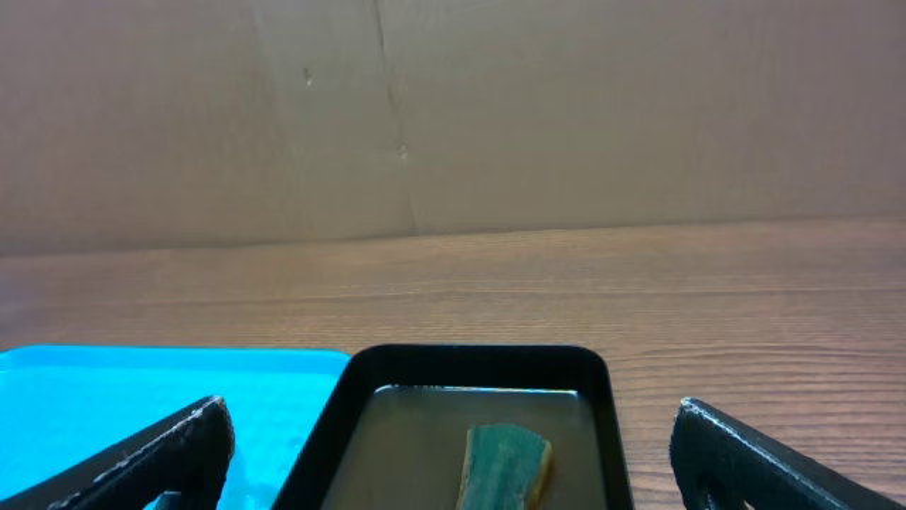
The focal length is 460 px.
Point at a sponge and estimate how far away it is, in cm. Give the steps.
Position in the image: (507, 452)
Endpoints: (464, 463), (547, 476)
Apparent span = sqrt((547 - 464)^2 + (476 - 463)^2) = 84 px
Physical span: about 4.8 cm
Depth = focal length * physical span / apparent span = 460 * 4.8 / 84 = 26.3 cm
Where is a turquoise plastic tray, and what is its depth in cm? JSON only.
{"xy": [82, 394], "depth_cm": 41.1}
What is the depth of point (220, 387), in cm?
39.9
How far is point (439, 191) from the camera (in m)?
0.620
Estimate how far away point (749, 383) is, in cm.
33.8
